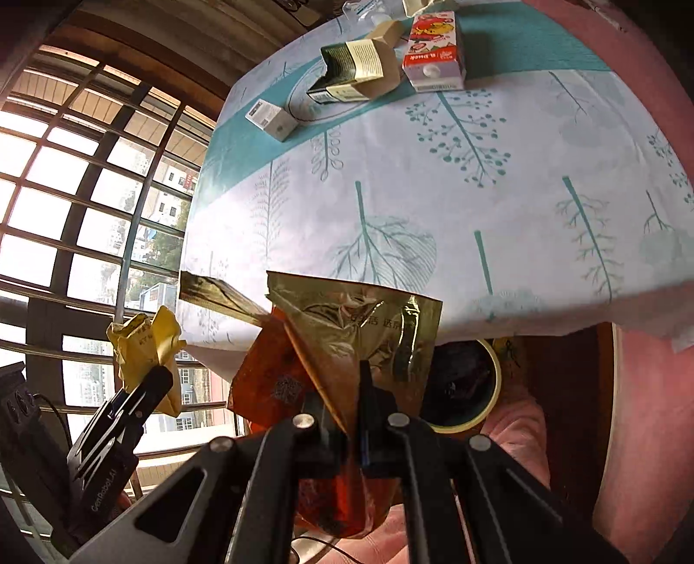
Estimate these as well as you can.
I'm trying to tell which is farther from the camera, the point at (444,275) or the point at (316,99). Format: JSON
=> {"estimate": "point at (316,99)"}
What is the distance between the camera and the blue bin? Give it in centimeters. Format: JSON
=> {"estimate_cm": null}
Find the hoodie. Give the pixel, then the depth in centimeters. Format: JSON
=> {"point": null, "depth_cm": null}
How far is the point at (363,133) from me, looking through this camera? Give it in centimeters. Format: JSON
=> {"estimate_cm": 22.0}
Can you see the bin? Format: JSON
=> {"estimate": true}
